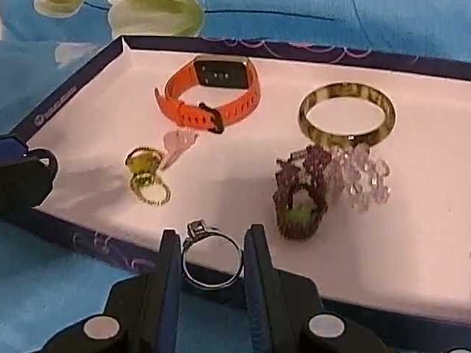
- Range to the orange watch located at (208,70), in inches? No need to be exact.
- That's 13 inches.
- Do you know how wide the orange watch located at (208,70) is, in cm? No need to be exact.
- About 7 centimetres across.
